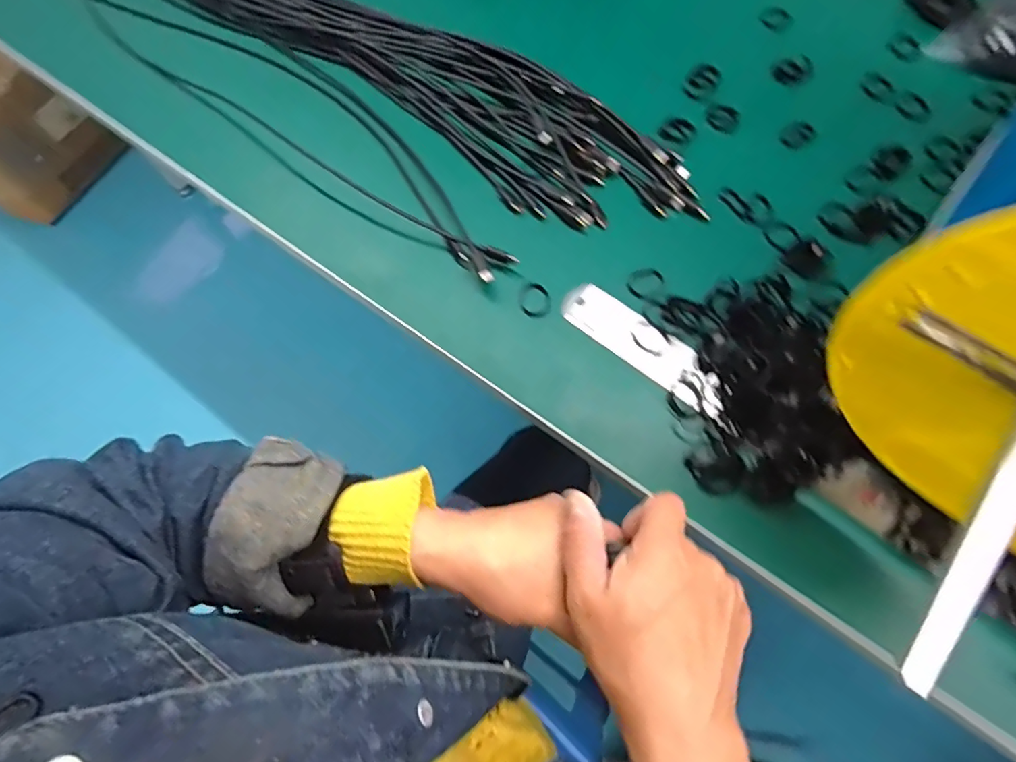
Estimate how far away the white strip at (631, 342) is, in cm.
38.0
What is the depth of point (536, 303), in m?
0.40
